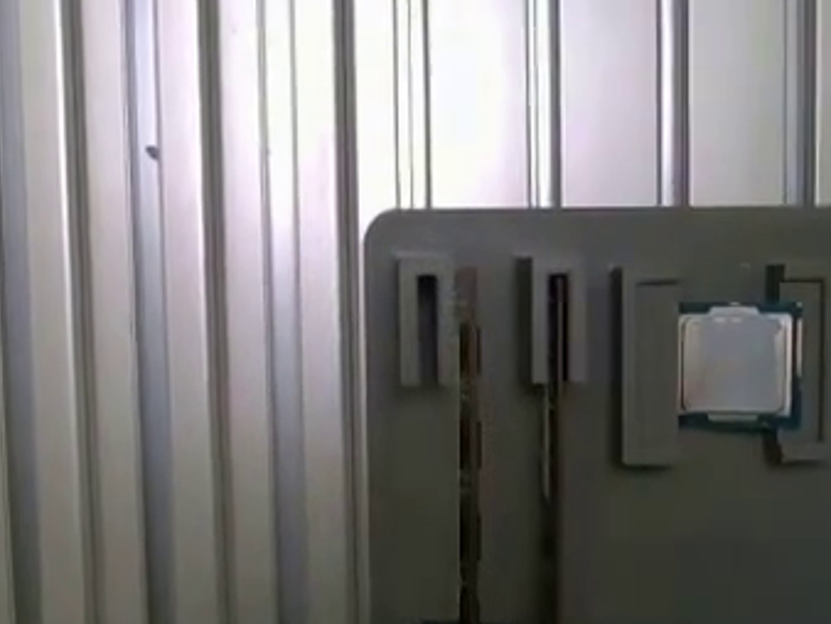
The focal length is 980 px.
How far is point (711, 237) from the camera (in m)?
0.285
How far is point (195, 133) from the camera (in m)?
0.285
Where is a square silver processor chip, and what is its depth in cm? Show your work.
Pixel: (738, 359)
Endpoints: (679, 364), (797, 364)
Size in pixels = 797 - 679 = 118 px
True size: about 3.3 cm
Depth = focal length * true size / size in pixels = 980 * 3.3 / 118 = 27.4 cm
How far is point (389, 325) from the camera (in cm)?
28.0
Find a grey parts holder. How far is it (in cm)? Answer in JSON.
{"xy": [728, 556], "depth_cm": 29.1}
